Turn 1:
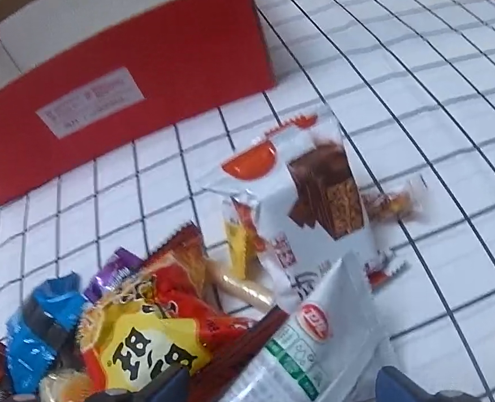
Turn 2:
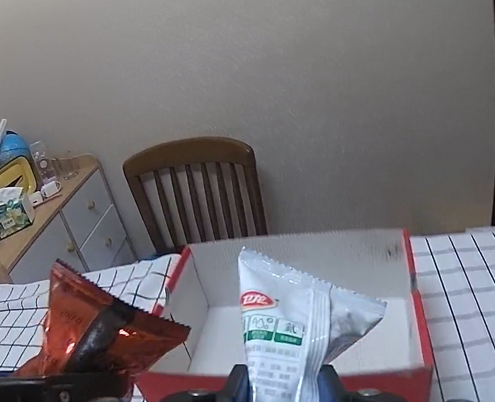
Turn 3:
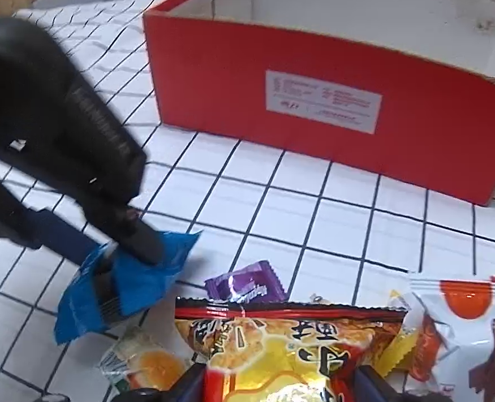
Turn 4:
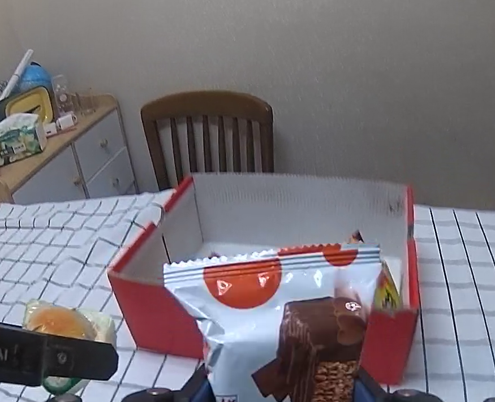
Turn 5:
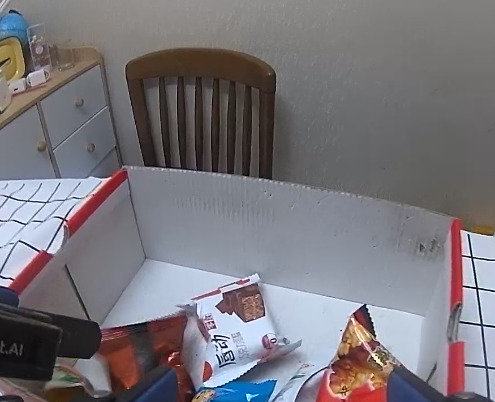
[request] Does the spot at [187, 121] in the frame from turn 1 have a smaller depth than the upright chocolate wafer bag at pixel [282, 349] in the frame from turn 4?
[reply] no
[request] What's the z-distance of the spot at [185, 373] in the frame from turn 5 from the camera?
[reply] 10.3in
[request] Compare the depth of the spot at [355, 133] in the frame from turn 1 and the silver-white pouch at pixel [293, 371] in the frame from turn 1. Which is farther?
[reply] the spot at [355, 133] in the frame from turn 1
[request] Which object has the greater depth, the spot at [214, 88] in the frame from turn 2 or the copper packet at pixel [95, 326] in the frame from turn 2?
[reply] the spot at [214, 88] in the frame from turn 2
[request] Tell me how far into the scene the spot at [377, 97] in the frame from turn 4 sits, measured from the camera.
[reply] 46.3in
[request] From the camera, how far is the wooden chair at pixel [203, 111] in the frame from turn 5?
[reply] 44.3in
